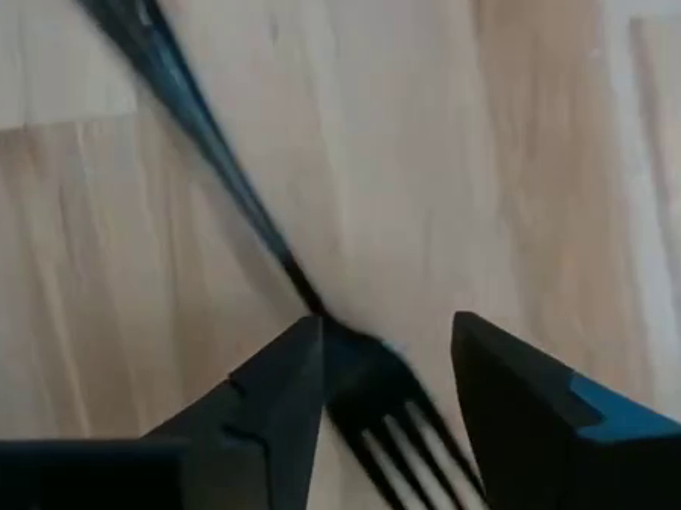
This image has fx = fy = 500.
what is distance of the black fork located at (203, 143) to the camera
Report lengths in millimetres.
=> Approx. 118 millimetres
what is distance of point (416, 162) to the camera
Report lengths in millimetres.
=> Approx. 124 millimetres
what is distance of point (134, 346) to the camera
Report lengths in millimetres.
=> Approx. 115 millimetres
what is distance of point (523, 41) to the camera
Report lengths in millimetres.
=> Approx. 129 millimetres
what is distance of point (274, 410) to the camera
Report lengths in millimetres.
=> Approx. 63 millimetres
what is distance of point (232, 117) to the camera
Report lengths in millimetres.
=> Approx. 120 millimetres
